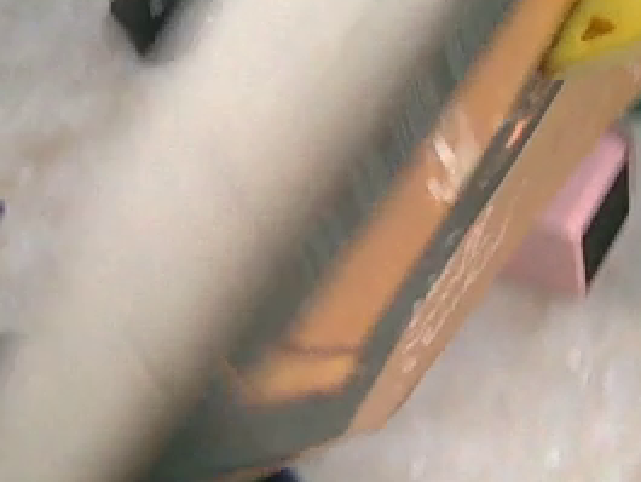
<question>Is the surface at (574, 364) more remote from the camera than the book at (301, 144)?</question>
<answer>yes</answer>
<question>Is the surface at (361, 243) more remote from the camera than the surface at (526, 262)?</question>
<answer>no</answer>
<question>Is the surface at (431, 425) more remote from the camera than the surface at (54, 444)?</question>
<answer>yes</answer>
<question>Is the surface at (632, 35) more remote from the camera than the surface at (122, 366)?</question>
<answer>yes</answer>
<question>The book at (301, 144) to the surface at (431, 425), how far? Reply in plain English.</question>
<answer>The book at (301, 144) and the surface at (431, 425) sit about 32.3 cm from each other.</answer>
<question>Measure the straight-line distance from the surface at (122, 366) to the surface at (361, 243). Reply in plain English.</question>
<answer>In the real scene, the surface at (122, 366) and the surface at (361, 243) are separated by 5.1 cm, point to point.</answer>
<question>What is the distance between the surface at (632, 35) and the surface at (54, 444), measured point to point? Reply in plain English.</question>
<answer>The surface at (54, 444) lies at a distance from the surface at (632, 35) of about 14.5 cm.</answer>
